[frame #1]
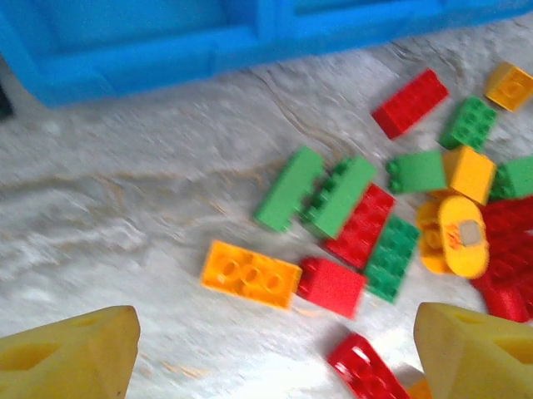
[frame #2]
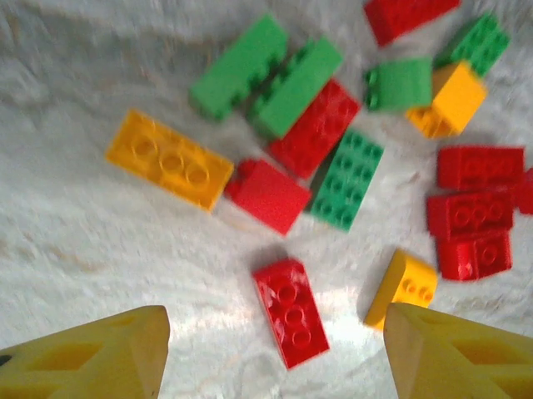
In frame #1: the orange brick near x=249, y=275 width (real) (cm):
3
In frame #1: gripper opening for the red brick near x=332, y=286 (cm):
3
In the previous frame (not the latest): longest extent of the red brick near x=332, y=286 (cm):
4
